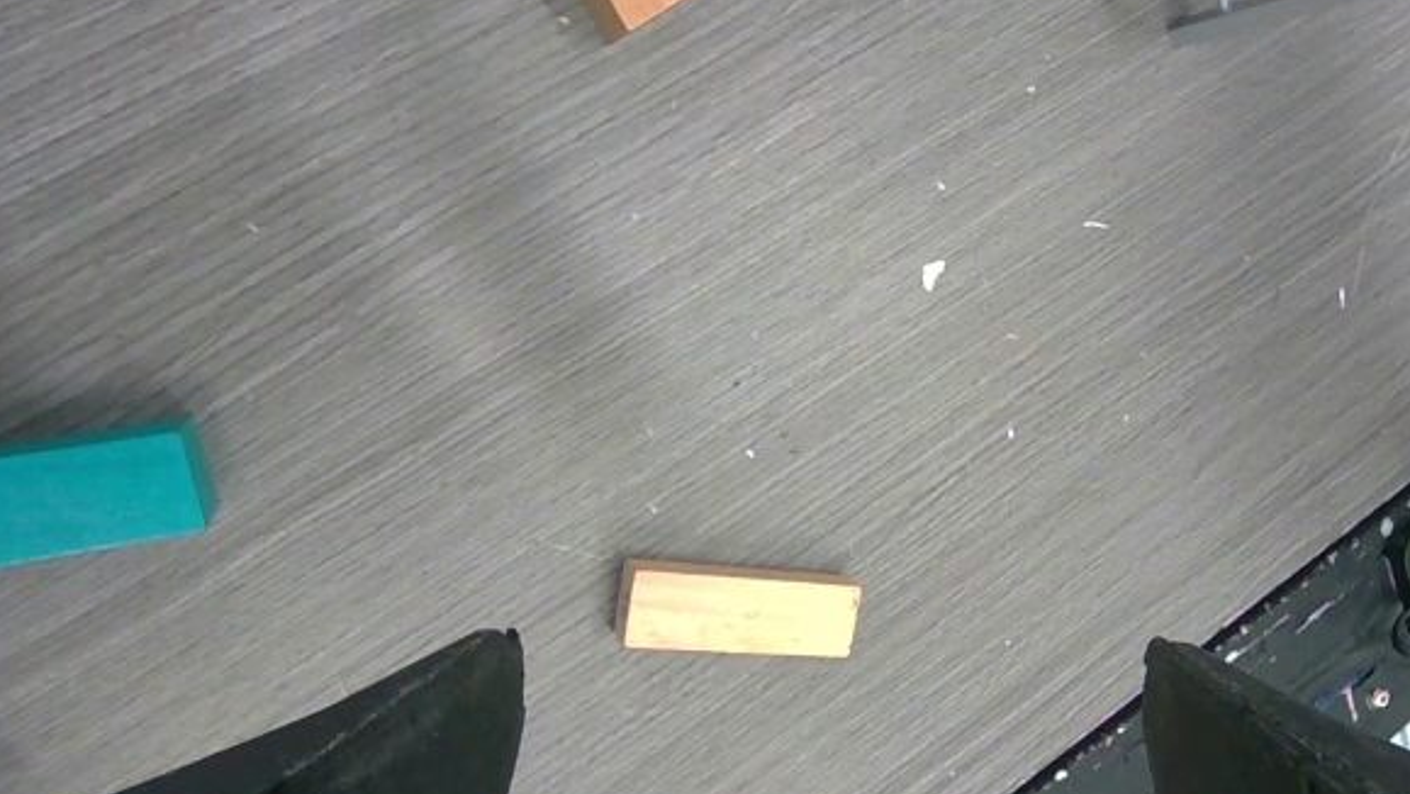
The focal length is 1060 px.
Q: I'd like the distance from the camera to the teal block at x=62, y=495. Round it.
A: 0.24 metres
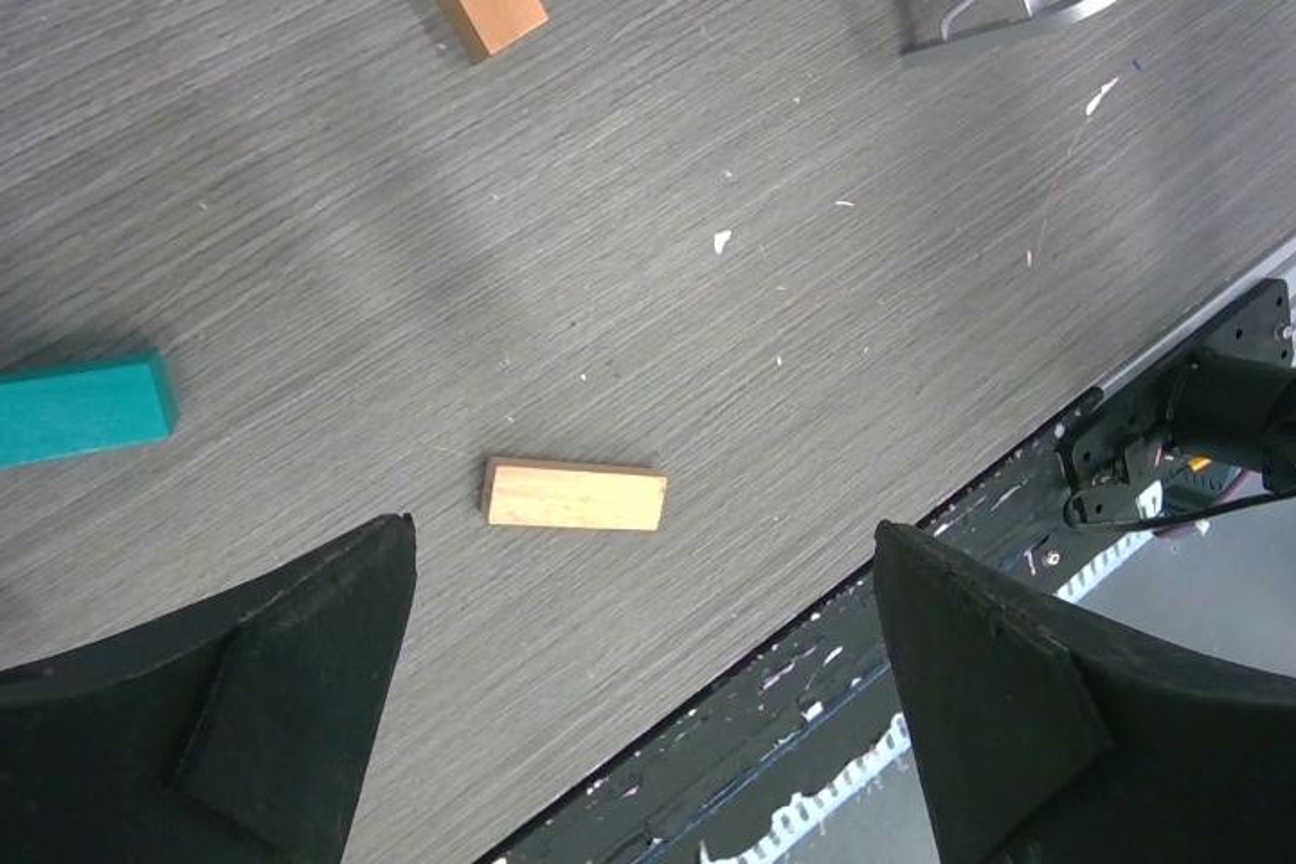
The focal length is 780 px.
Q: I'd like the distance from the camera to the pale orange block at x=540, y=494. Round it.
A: 0.31 metres
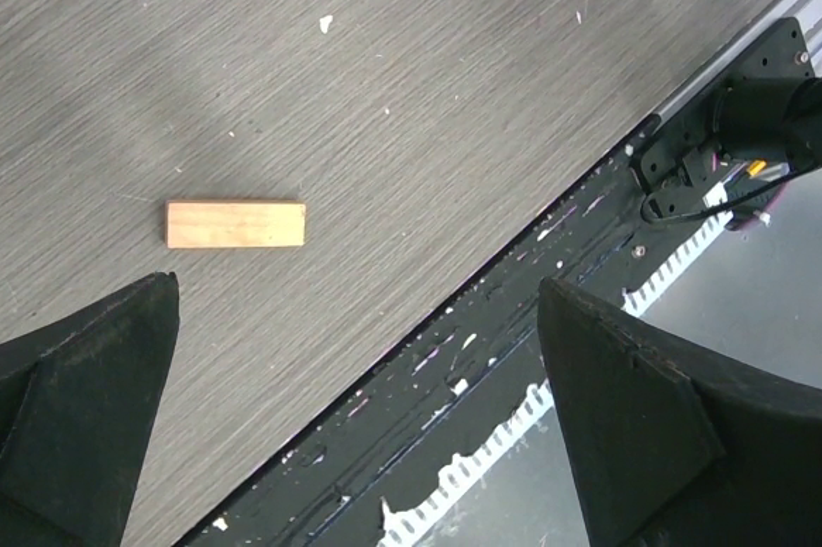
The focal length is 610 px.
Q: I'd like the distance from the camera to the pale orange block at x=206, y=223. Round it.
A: 0.32 metres
